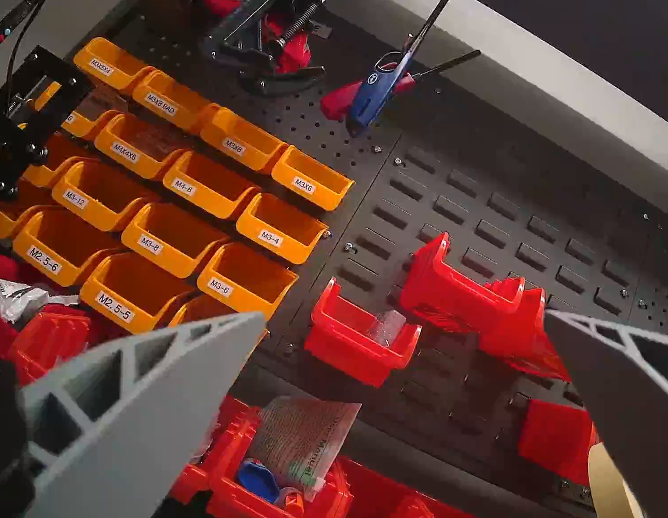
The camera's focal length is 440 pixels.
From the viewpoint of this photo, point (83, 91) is 0.464 metres away.
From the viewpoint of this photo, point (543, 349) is 0.443 metres away.
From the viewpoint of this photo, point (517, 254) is 0.620 metres away.
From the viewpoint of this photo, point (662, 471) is 0.067 metres away.
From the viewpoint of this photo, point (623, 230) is 0.646 metres away.
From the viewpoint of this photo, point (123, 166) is 0.549 metres away.
